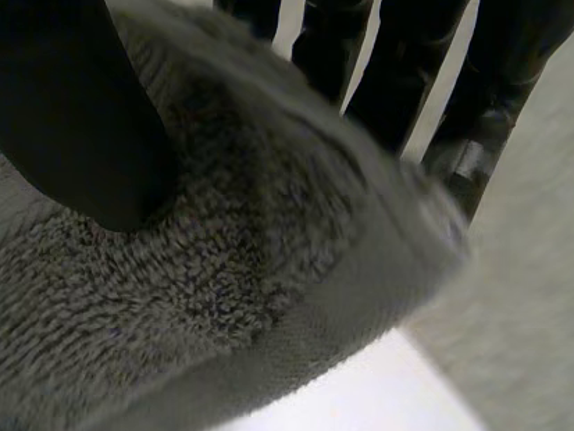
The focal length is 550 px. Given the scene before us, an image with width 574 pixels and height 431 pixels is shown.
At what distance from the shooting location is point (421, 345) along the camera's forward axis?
0.568 meters

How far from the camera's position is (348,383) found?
0.414 m

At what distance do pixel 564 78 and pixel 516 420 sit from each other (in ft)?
1.076

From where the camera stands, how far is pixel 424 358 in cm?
56.3

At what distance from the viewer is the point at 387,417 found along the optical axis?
0.422 metres

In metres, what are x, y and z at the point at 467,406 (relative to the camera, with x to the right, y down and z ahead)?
(0.186, 0.198, 0.562)

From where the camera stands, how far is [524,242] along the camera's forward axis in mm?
514

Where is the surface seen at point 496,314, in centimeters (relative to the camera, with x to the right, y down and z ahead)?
(20.3, 9.7, 53.5)

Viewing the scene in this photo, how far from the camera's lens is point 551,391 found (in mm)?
531

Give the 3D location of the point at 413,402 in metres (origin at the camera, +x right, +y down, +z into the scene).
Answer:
(0.111, 0.164, 0.475)

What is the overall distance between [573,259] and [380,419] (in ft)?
0.776

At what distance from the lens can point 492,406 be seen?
0.554 meters

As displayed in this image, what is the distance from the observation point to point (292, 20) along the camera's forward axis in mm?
549

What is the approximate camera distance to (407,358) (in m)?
0.532
